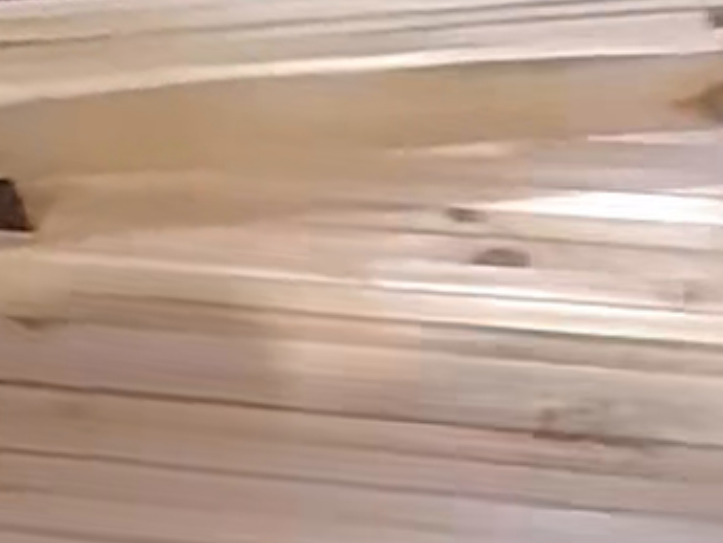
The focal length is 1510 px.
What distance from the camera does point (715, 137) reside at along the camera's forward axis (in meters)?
0.77

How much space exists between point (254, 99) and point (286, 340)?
0.508 ft

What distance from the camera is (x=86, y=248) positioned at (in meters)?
0.78

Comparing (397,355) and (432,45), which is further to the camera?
(432,45)

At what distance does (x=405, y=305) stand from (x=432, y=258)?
0.105 feet

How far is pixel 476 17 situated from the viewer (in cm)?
78.8

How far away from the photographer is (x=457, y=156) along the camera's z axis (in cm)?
79.1

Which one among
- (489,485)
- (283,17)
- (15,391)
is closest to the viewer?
(489,485)

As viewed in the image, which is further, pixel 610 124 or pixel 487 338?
pixel 610 124

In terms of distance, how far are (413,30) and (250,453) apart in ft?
0.81

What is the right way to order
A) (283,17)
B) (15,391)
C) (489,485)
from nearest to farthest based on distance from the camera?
(489,485)
(15,391)
(283,17)

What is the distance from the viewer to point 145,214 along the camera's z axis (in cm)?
79.5

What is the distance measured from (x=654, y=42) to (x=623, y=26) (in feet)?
0.06

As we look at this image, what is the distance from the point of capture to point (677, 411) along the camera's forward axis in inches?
25.97

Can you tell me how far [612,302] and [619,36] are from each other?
5.96 inches

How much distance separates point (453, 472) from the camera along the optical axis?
25.85 inches

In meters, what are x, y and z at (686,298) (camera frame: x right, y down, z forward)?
(0.151, 0.013, 0.697)

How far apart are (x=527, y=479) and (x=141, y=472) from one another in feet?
0.56

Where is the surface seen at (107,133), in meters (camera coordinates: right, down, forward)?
(-0.134, -0.074, 0.821)

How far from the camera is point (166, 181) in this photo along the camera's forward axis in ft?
2.64

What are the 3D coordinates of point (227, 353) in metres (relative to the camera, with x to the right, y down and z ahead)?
(-0.062, 0.038, 0.720)

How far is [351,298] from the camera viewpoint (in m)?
0.73

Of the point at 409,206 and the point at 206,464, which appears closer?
the point at 206,464
